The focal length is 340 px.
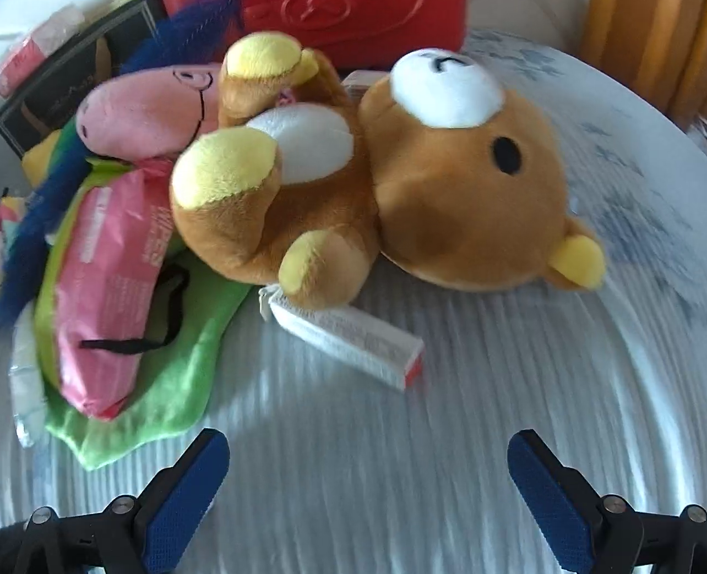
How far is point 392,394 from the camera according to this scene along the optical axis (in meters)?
0.151

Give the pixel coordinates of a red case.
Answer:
(332,0)

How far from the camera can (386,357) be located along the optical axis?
134 mm

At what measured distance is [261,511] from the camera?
129 mm

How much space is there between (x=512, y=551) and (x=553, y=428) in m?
0.062

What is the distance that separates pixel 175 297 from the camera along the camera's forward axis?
0.180 meters

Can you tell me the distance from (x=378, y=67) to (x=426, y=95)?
261mm

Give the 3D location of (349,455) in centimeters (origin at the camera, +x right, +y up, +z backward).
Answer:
(-0.2, -7.5, -13.9)

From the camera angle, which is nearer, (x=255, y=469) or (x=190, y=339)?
(x=255, y=469)

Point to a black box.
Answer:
(72, 94)

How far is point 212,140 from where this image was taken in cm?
8.5

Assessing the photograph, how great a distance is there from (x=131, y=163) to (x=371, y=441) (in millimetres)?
191

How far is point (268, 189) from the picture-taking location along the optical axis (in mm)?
92

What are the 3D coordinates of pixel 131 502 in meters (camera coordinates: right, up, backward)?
(-0.060, -0.053, -0.061)

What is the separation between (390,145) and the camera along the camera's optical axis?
119 millimetres

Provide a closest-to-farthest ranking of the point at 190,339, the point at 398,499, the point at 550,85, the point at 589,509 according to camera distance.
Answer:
the point at 589,509 < the point at 398,499 < the point at 190,339 < the point at 550,85

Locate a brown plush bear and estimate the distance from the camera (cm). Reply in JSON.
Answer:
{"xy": [403, 189], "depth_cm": 11.6}

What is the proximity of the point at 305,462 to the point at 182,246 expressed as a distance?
143mm

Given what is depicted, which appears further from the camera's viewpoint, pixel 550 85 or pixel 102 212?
pixel 550 85

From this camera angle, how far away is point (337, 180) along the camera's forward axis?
0.120 metres
